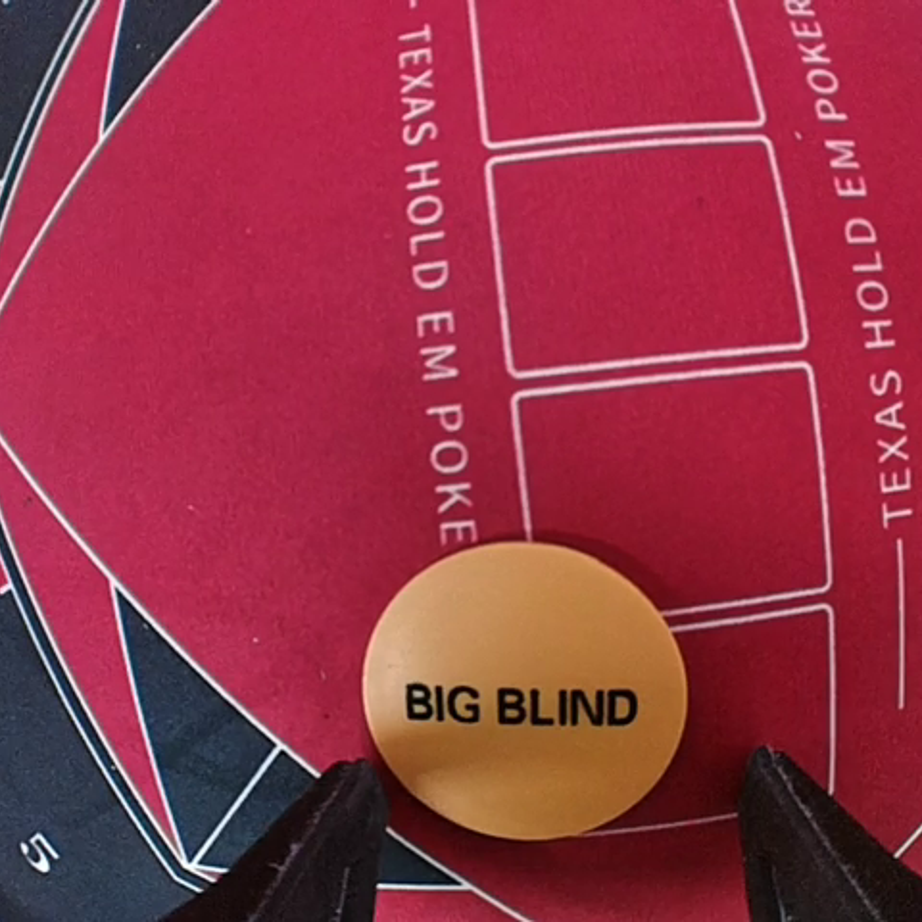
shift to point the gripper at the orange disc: left by 0.4 cm, up by 2.0 cm
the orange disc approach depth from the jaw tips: 0.5 cm
